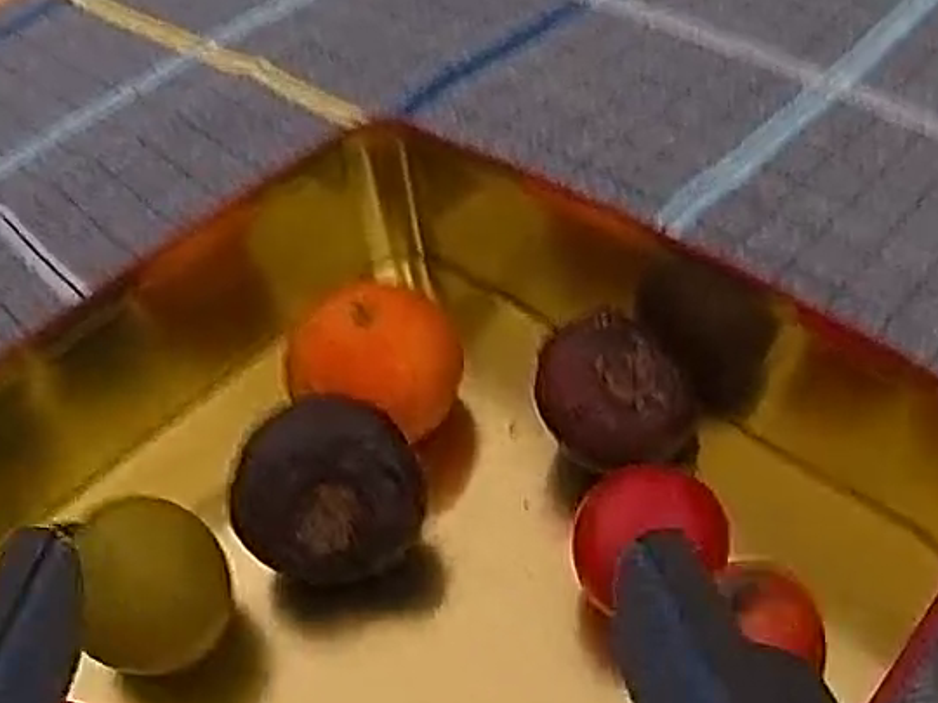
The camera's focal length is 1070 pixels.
### What's the dark fruit at (329, 500)'s width (millimeters)? Answer in a sentence.
The real width of the dark fruit at (329, 500) is roughly 39 millimeters.

### Give the depth of the gold tin tray relative to the camera. (in millimeters) Answer in a sentence.
The z-distance from the camera to the gold tin tray is 197 millimeters.

